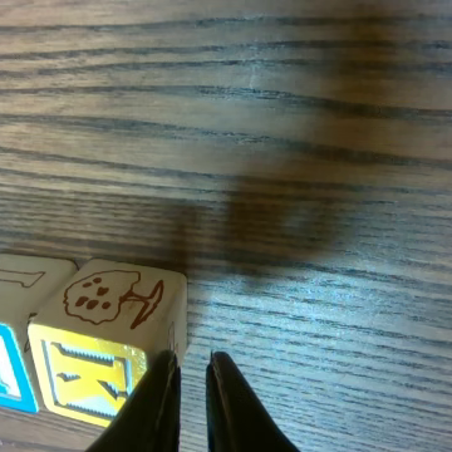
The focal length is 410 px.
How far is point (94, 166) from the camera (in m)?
0.105
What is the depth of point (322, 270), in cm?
10.0
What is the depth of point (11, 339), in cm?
9.7
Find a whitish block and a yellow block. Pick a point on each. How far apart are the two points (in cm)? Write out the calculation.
Whitish block: at (112, 319), depth ≈ 9.4 cm
Yellow block: at (89, 368), depth ≈ 9.3 cm
Gap in the image plane ≈ 1.2 cm
Depth gap = 9.4 - 9.3 = 0.1 cm
Distance = √(gap in the image plane² + depth gap²) = √(1.2² + 0.1²) = 1.2 cm
